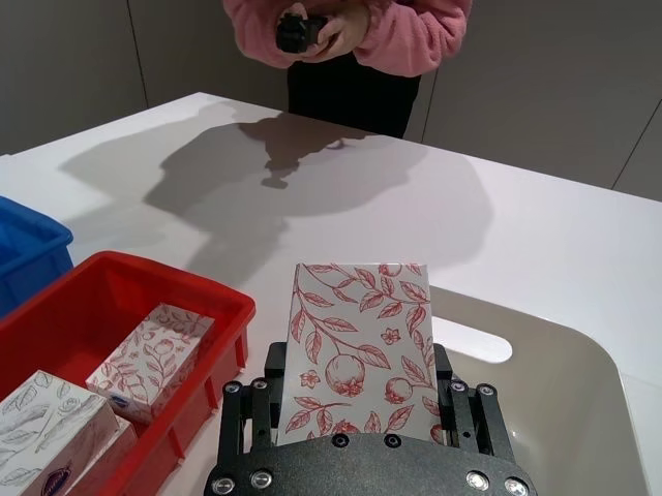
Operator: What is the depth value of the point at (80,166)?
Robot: Close to 697 mm.
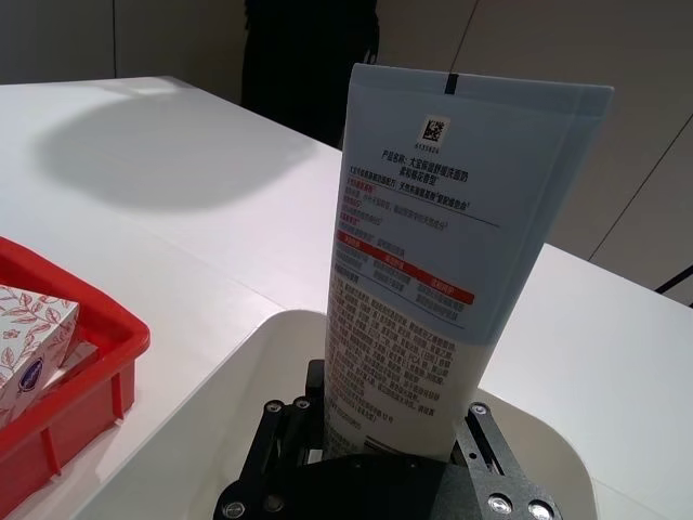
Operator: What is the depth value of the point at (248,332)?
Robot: Close to 417 mm.
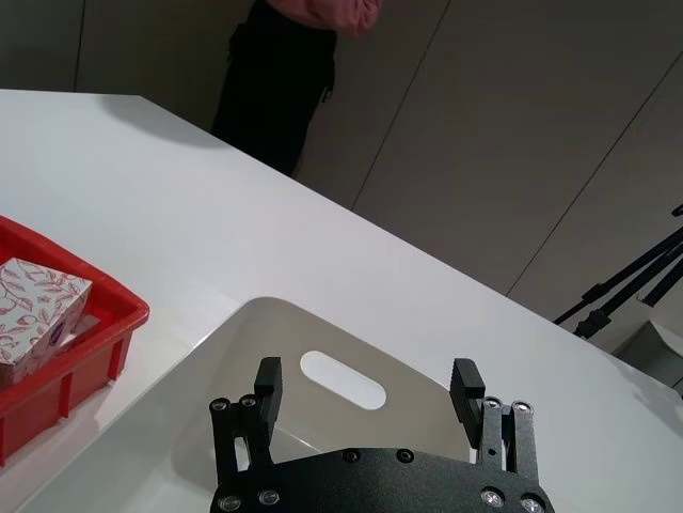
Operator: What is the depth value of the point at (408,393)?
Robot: Close to 363 mm.
